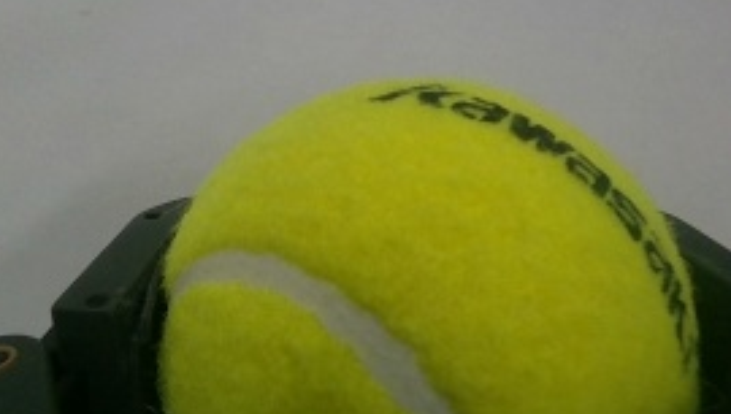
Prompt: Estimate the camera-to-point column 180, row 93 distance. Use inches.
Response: 5

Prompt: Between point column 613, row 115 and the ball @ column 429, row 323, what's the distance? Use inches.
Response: 5

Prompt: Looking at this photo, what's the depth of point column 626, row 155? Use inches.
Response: 6

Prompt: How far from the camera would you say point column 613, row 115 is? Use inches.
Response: 6

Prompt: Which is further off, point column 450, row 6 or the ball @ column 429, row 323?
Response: point column 450, row 6

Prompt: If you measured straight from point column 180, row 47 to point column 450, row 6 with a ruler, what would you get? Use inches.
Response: 3

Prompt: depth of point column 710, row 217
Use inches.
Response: 6

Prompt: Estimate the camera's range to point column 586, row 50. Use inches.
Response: 6

